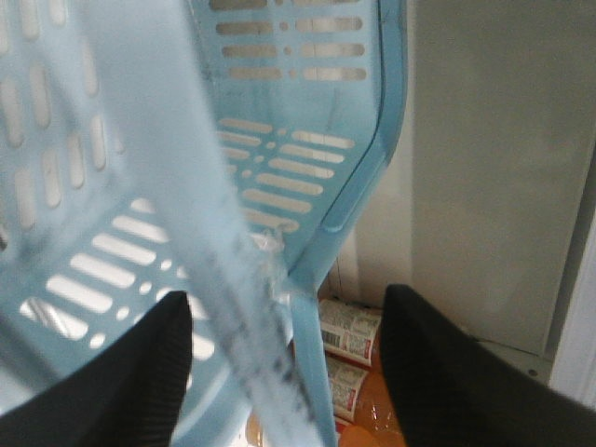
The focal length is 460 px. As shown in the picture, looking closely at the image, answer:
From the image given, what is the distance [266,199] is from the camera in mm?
277

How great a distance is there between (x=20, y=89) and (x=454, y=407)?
26.0cm

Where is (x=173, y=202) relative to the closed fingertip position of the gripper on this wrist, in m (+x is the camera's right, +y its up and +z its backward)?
(-0.022, 0.031, 0.032)

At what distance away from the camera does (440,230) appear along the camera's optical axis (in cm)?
53.6

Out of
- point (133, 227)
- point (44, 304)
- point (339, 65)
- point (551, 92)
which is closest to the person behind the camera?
point (44, 304)

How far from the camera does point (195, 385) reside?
0.195 meters

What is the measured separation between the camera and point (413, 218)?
54.2 cm

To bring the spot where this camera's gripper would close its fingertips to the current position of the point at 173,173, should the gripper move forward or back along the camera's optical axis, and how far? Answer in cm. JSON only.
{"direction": "back", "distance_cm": 3.4}

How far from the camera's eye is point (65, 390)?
7.3 centimetres

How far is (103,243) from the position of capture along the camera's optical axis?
0.267 m

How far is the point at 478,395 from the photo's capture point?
0.071 metres

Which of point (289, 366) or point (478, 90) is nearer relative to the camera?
point (289, 366)

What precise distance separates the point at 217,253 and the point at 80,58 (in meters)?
0.231

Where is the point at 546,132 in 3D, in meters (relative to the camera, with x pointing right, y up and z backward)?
(0.234, 0.066, -0.419)

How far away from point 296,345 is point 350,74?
19.2 cm

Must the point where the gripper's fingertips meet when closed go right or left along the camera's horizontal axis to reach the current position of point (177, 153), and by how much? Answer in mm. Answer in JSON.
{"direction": "left", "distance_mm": 21}

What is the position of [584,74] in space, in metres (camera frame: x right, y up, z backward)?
(0.244, 0.109, -0.380)

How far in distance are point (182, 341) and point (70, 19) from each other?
0.226m

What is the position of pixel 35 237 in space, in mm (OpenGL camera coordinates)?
(-149, -19, -274)

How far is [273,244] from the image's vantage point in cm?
24.7

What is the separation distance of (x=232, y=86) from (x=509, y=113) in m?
0.257

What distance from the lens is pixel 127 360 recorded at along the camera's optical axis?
82 mm

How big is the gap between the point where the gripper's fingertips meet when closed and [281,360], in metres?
0.011

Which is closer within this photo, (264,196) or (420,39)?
(264,196)

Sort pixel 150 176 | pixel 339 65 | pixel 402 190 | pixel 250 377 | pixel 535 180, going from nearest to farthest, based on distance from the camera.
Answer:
pixel 150 176 < pixel 250 377 < pixel 339 65 < pixel 535 180 < pixel 402 190

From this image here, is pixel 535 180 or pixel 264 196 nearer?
pixel 264 196

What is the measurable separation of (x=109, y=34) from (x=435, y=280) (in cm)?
56.4
